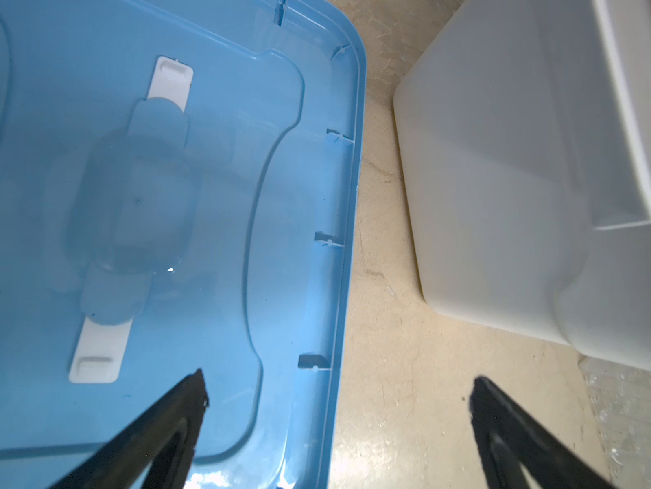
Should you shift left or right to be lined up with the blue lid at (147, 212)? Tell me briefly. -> Should be left.
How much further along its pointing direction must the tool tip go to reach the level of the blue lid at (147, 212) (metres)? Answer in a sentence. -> The blue lid at (147, 212) is 0.076 m ahead.
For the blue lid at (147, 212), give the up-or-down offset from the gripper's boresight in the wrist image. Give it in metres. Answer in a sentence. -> Jog 0.032 m up.
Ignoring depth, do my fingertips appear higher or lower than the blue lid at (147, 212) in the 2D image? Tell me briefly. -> The fingertips are lower in the 2D image.
